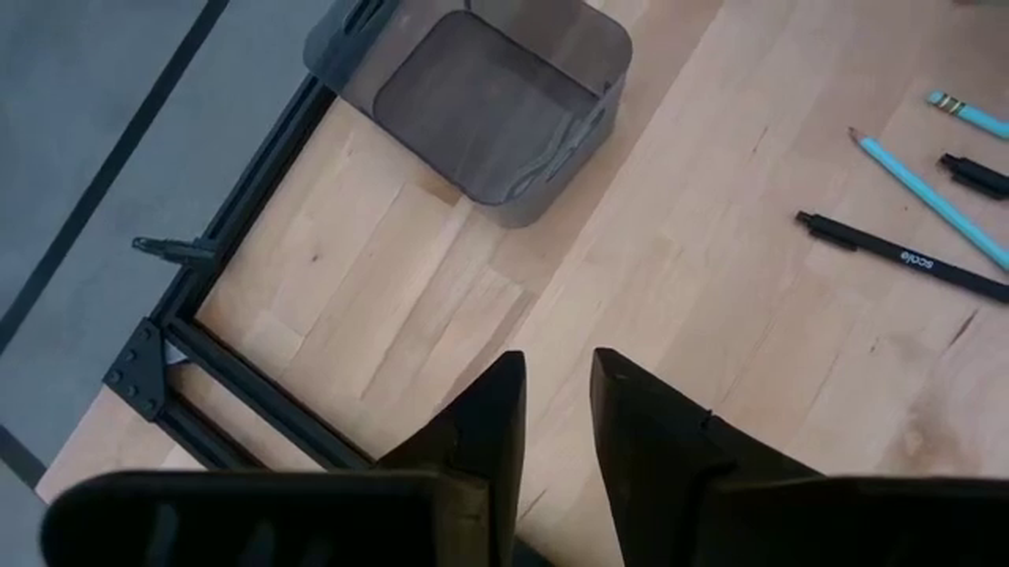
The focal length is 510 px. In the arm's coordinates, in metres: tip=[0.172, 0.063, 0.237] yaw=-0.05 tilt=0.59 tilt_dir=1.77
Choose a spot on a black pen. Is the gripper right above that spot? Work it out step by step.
Black pen: at (828, 229)
Where the gripper would land: (586, 394)
Offset right in the picture ≈ 0.161 m
Offset up in the picture ≈ 0.103 m
Picture right, in the arm's axes = (cos(yaw), sin(yaw)) = (cos(-0.05), sin(-0.05)) = (0.999, -0.050)
Picture up, in the arm's axes = (-sin(yaw), cos(yaw)) = (0.050, 0.999)
Move = offset right × picture right + offset up × picture up = 0.161 × (0.999, -0.050) + 0.103 × (0.050, 0.999) = (0.166, 0.095) m
Goal = tip + move = (0.172, 0.063) + (0.166, 0.095) = (0.338, 0.158) m
Distance to move = √(0.166² + 0.095²) = 0.191 m
Lined up (within 0.02 m)? 0.191 ≥ 0.02, so no
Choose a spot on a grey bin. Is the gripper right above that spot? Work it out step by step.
Grey bin: at (484, 77)
Where the gripper would land: (586, 394)
Offset right in the picture ≈ -0.069 m
Offset up in the picture ≈ 0.246 m
Picture right, in the arm's axes = (cos(yaw), sin(yaw)) = (cos(-0.05), sin(-0.05)) = (0.999, -0.050)
Picture up, in the arm's axes = (-sin(yaw), cos(yaw)) = (0.050, 0.999)
Move = offset right × picture right + offset up × picture up = -0.069 × (0.999, -0.050) + 0.246 × (0.050, 0.999) = (-0.057, 0.249) m
Goal = tip + move = (0.172, 0.063) + (-0.057, 0.249) = (0.115, 0.312) m
Distance to move = √((-0.057)² + 0.249²) = 0.255 m
Lined up (within 0.02 m)? 0.255 ≥ 0.02, so no
